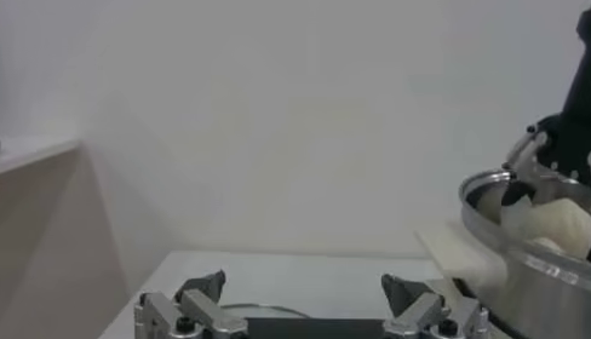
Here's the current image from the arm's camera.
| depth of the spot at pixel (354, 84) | 623 mm |
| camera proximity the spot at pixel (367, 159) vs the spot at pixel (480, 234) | the spot at pixel (480, 234) |
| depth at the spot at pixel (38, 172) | 704 mm |
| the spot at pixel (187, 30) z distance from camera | 623 mm |
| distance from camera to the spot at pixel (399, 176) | 653 mm |
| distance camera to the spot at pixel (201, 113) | 654 mm |
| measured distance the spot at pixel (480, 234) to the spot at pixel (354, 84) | 375 mm |
